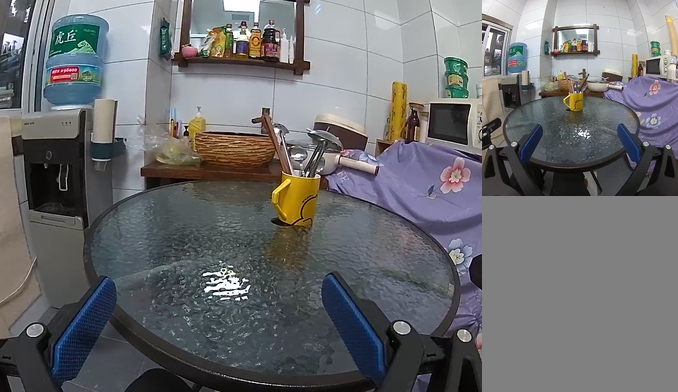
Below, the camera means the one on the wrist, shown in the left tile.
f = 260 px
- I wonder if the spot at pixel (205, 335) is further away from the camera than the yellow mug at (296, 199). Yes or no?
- No
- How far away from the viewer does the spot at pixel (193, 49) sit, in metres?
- That's 1.207 metres.
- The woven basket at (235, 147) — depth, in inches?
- About 40.7 inches.
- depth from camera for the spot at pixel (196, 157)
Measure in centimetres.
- Roughly 109.2 centimetres from the viewpoint.
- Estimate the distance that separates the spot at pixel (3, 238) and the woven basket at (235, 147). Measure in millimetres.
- roughly 1035 millimetres
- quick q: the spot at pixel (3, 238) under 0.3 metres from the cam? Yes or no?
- No
